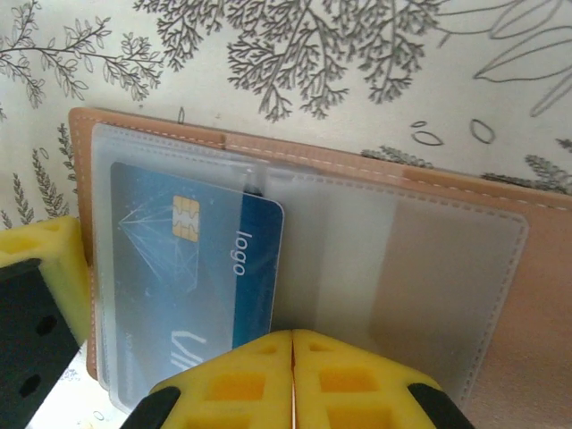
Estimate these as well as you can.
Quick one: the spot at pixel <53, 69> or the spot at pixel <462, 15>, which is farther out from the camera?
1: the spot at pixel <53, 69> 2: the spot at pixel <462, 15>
1
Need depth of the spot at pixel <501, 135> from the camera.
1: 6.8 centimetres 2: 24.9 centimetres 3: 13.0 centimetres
1
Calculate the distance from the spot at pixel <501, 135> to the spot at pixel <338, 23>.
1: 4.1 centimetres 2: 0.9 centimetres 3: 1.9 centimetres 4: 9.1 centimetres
1
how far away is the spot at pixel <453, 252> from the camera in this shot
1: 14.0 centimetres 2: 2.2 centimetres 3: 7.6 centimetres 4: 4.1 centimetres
3
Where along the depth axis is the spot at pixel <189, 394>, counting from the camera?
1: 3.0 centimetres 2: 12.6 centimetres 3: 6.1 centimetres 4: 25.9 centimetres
3
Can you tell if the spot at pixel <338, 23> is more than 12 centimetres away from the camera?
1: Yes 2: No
2
